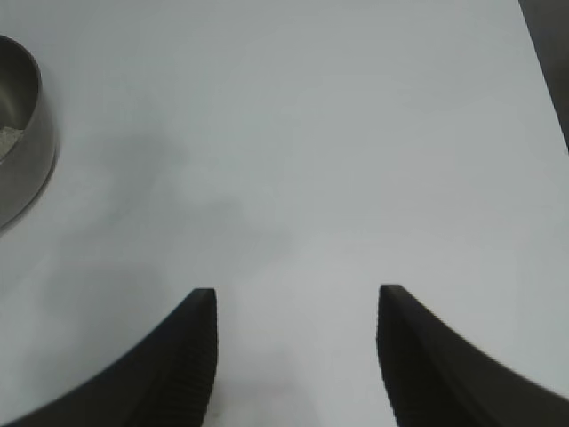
depth from camera for the point at (497, 390)
Give it in m. Answer: approximately 0.071 m
What is the true 3D distance from the point at (497, 390) to the point at (219, 110), in m? Answer: approximately 0.335 m
Distance from camera to the point at (395, 148): does it exceed 0.3 m? Answer: yep
How far away from the viewer does the point at (552, 136) sit, in m? Answer: approximately 0.371 m
What's the as-the-crow-flies distance from the point at (249, 388) to the point at (170, 116), in m? Answer: approximately 0.219 m
please estimate depth for the point at (63, 332)
Give it in m. Answer: approximately 0.281 m
what is distance of the point at (170, 116) to the camera
Give it in m. Answer: approximately 0.372 m
